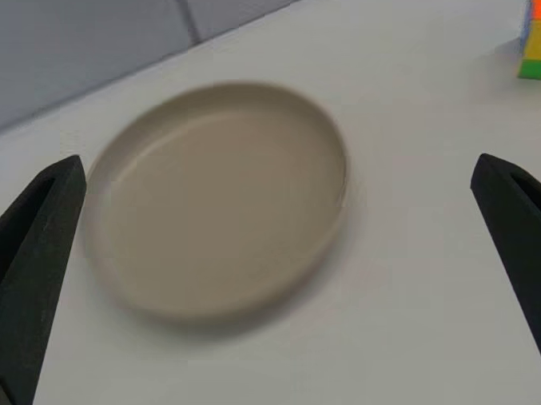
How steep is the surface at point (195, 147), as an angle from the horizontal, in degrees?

4

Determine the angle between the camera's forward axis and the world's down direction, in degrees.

37

